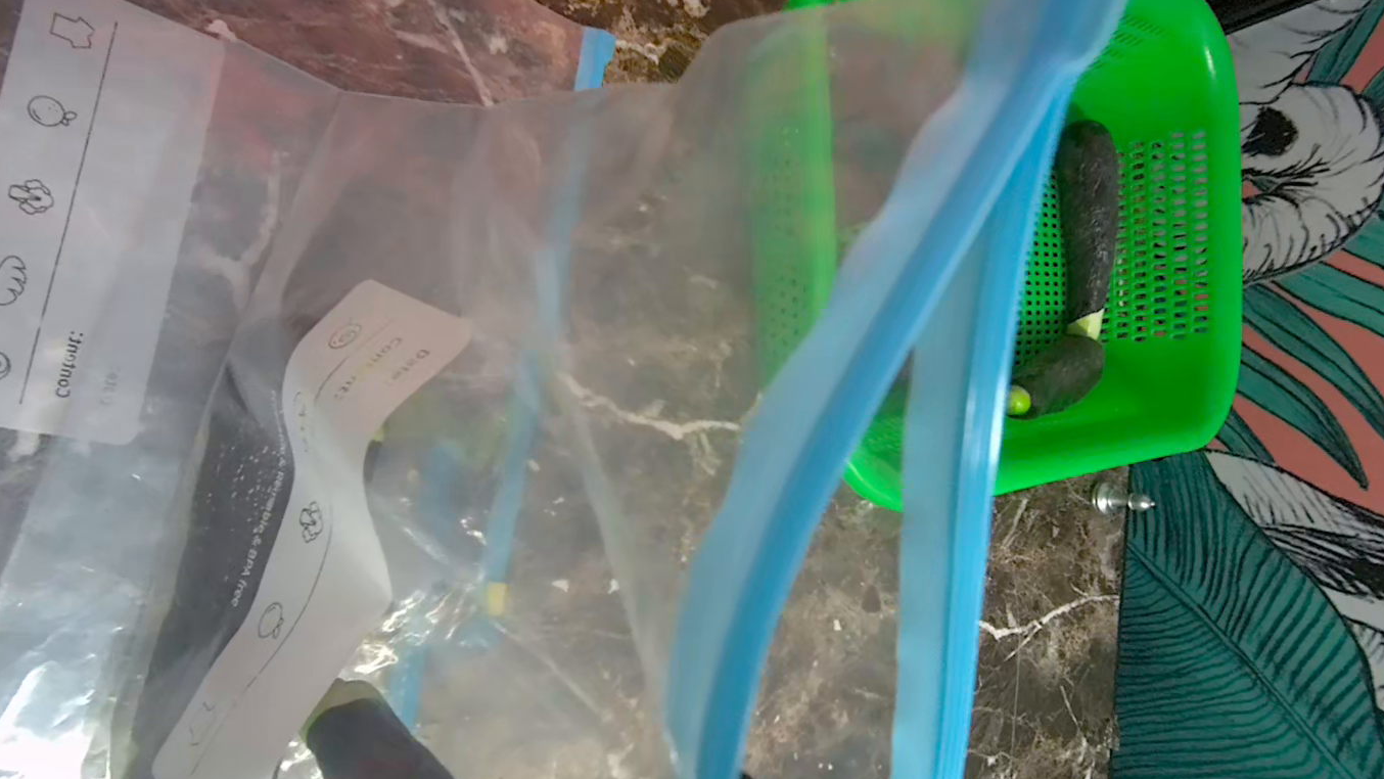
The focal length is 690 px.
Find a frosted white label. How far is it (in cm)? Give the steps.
Location: (42, 356)
Opposite edges: (24, 429), (125, 2)
Apparent span = √((125 − 24)² + (429 − 2)²) = 439 px
Physical span ≈ 13.9 cm
Depth = focal length × physical span / apparent span = 690 × 13.9 / 439 = 21.8 cm
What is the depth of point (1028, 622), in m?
0.51
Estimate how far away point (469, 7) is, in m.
0.29
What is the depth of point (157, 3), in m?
0.24
